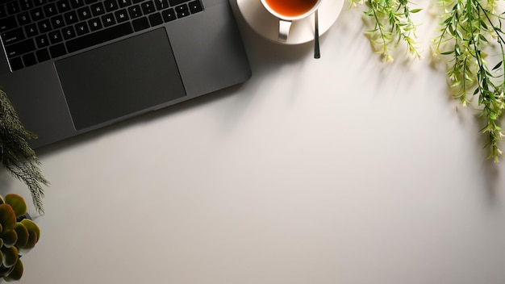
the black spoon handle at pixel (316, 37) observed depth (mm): 1102
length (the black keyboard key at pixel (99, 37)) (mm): 91
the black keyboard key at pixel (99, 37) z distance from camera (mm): 1132
